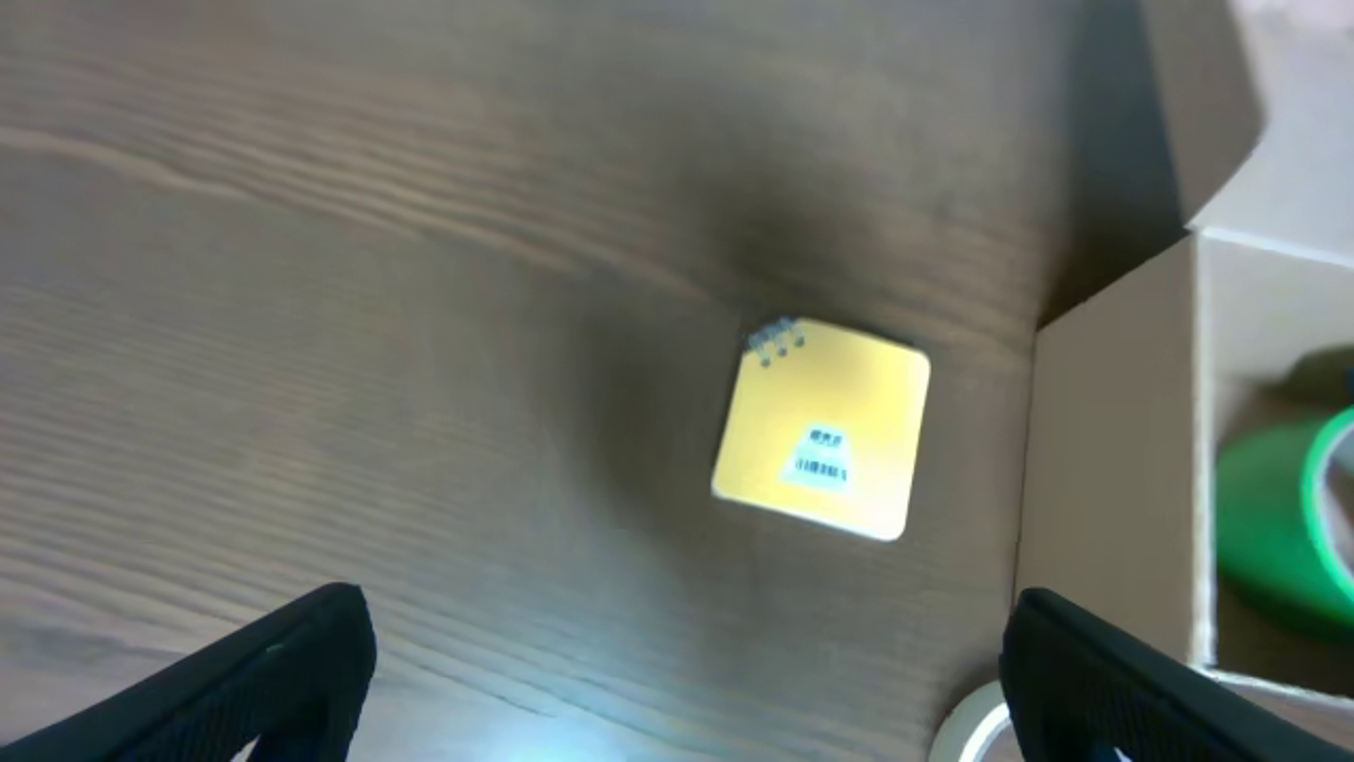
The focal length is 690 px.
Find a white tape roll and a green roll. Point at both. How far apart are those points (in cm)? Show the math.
White tape roll: pixel (972, 729), depth ≈ 24.3 cm
Green roll: pixel (1291, 528), depth ≈ 24.3 cm
Offset across the image ≈ 13.5 cm
Depth offset = 24.3 - 24.3 = 0.0 cm
Straight-line distance = √(offset across the image² + depth offset²) = √(13.5² + 0.0²) = 13.5 cm
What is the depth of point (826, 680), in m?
0.268
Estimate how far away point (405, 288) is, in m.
0.300
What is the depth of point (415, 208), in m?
0.311
